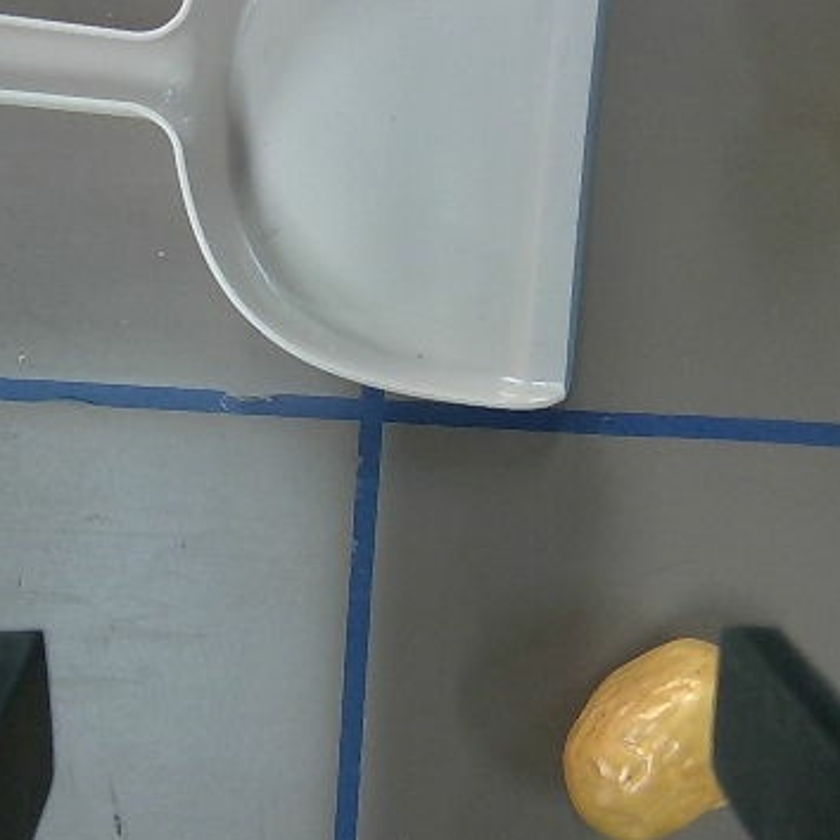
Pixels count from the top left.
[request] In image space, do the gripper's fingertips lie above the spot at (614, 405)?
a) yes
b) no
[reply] b
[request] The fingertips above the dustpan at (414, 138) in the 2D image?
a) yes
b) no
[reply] b
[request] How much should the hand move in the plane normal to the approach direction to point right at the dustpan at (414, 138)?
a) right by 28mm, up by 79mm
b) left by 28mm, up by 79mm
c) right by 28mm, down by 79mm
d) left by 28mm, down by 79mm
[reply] a
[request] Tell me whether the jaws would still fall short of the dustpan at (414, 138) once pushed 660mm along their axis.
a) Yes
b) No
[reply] b
